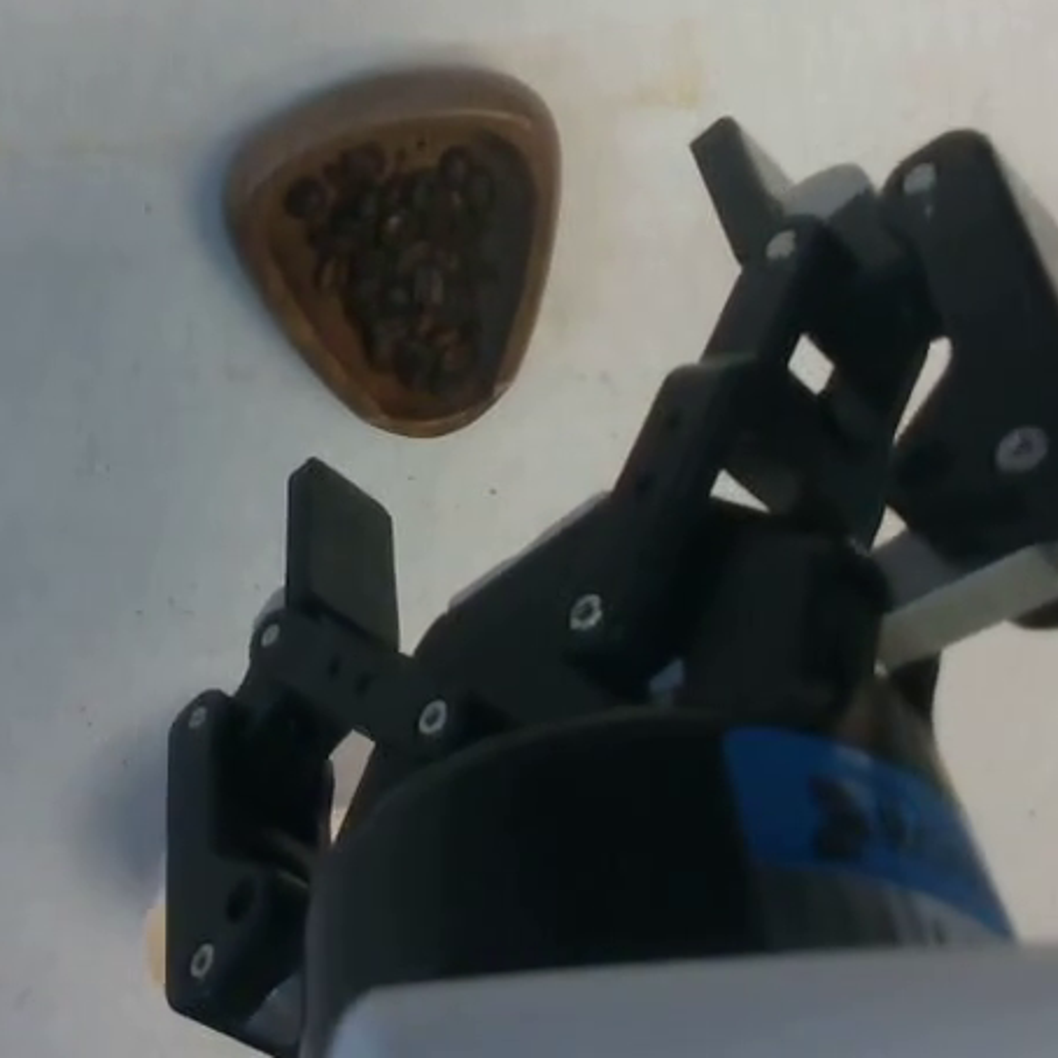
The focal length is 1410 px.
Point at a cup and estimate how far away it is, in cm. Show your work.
Location: (401, 243)
Edge pixels: (392, 71), (392, 432)
Size in pixels = 432 - 71 = 361 px
True size: about 8.8 cm
Depth = focal length * true size / size in pixels = 1410 * 8.8 / 361 = 34.4 cm
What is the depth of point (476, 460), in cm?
39.1
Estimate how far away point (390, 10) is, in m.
0.311
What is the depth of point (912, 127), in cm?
34.3
